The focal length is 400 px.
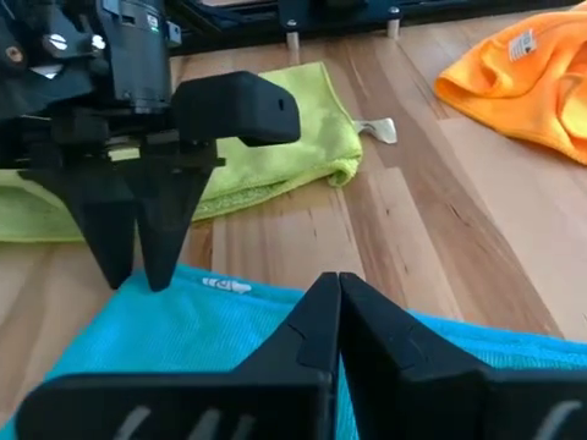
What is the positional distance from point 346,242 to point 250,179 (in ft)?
0.265

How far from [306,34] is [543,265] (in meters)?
0.319

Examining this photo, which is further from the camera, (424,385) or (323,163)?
(323,163)

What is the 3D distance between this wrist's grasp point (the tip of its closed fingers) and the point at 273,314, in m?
0.104

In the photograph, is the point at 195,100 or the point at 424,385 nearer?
the point at 424,385

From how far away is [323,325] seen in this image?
7.3 centimetres

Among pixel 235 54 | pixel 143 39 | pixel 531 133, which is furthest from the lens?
pixel 235 54

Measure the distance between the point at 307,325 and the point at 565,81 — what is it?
0.315 metres

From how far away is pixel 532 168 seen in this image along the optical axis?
0.869 feet

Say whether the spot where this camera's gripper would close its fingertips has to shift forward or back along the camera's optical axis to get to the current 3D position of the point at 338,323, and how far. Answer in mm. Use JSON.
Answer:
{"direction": "back", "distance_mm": 33}

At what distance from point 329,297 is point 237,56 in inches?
14.75

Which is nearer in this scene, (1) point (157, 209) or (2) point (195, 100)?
(2) point (195, 100)

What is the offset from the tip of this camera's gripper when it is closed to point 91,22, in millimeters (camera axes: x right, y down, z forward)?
(-81, -87, 27)

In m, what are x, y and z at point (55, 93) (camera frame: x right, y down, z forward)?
(-0.083, -0.044, 0.138)

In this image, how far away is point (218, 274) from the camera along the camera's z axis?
0.224 meters

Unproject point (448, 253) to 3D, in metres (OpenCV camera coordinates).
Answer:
(0.088, 0.019, 0.225)

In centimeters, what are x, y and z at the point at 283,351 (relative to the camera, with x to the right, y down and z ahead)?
(-0.2, 2.1, 6.4)

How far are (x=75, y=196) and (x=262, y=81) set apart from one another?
0.343ft

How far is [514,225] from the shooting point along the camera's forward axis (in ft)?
0.768

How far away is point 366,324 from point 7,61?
138 millimetres

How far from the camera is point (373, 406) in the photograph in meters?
0.072

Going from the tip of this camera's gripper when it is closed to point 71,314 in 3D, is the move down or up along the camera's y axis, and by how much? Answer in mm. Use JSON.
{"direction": "down", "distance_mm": 33}

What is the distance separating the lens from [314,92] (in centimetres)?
33.3

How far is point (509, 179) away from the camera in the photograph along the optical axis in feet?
0.852

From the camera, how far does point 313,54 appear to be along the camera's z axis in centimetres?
39.4

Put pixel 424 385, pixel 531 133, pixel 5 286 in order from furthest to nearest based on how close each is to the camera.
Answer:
pixel 531 133, pixel 5 286, pixel 424 385

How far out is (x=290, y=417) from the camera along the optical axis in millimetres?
35
